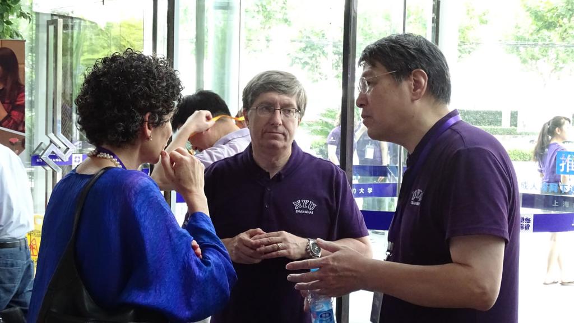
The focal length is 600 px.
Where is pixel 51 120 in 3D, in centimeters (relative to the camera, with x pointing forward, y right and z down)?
(542, -211, -36)

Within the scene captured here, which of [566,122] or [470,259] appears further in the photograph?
[566,122]

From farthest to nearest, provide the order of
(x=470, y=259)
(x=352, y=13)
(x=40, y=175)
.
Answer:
(x=40, y=175), (x=352, y=13), (x=470, y=259)

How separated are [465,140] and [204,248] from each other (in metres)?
0.79

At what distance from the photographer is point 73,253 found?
1.53 meters

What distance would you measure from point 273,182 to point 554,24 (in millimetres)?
3107

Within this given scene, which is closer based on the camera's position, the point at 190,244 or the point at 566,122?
the point at 190,244

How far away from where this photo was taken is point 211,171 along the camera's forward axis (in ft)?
8.71

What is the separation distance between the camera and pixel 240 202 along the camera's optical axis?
2.54m

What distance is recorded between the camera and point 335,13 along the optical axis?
15.2 feet

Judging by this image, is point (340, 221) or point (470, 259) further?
point (340, 221)

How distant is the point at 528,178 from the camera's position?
179 inches

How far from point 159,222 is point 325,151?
3228 mm

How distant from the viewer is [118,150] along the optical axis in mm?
1787

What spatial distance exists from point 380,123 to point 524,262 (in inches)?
131

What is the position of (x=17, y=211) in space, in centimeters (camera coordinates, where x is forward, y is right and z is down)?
(402, -179, 33)

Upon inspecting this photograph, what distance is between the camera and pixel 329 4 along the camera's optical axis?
15.2 feet

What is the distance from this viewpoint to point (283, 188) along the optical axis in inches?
100

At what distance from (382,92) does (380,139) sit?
0.16 m

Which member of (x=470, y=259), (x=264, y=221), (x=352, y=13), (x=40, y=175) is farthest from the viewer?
(x=40, y=175)

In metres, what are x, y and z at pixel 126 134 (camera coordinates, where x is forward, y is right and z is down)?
(1.76, -0.47, -0.08)

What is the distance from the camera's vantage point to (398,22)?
4848 millimetres

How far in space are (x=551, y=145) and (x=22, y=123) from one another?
4004mm
